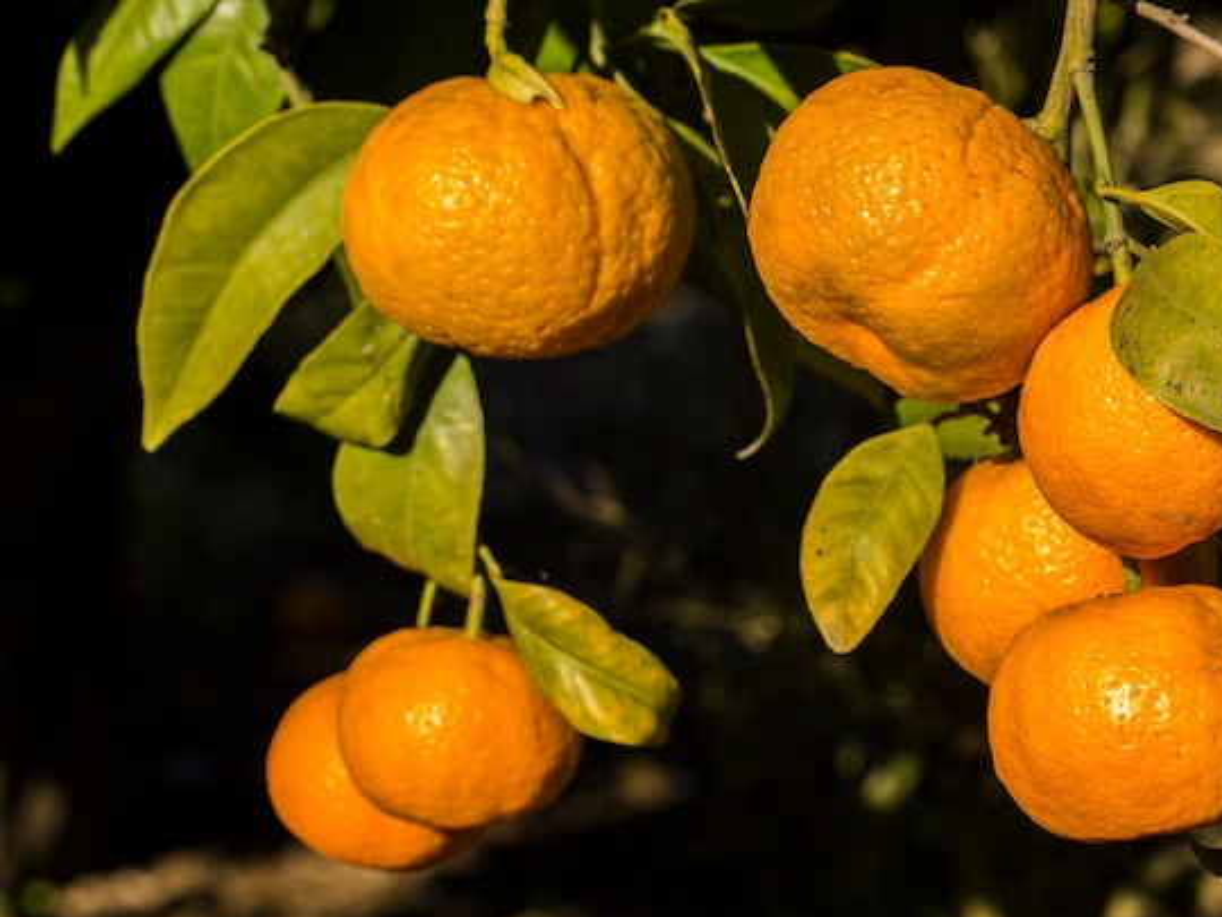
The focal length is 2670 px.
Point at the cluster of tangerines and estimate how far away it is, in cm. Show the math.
Position in the image: (1082, 469)
Edge pixels: (845, 75), (1218, 816)
Size in the image = sqrt((1218 - 845)**2 + (816 - 75)**2) = 830 px
True size ~ 16.1 cm
Distance from the camera = focal length * true size / size in the image = 2670 * 16.1 / 830 = 51.8 cm
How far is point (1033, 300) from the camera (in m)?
0.51
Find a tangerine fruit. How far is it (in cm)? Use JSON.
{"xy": [1130, 449], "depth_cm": 50.0}
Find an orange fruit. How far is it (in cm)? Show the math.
Position in the image: (517, 216)
Edge pixels: (340, 220), (689, 211)
Size in the image = sqrt((689 - 340)**2 + (220 - 211)**2) = 349 px
True size ~ 7.2 cm
Distance from the camera = focal length * true size / size in the image = 2670 * 7.2 / 349 = 55.1 cm
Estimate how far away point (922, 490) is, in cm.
55.5
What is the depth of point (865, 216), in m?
0.51
